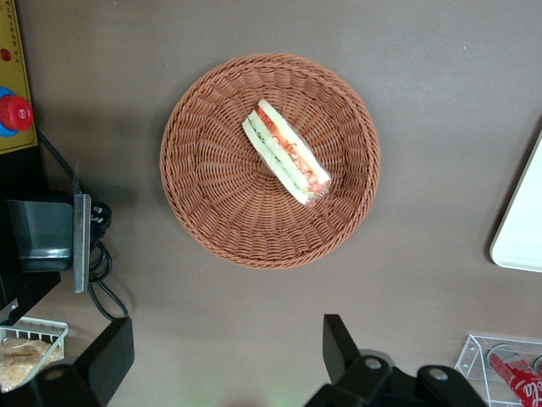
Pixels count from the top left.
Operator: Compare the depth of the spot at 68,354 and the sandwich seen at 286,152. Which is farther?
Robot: the spot at 68,354
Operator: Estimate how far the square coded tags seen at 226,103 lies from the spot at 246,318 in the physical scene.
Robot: square coded tags not visible
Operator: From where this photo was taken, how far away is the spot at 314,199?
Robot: 37.7 centimetres
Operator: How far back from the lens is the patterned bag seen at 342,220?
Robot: no patterned bag in this image
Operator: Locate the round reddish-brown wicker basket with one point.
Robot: 202,203
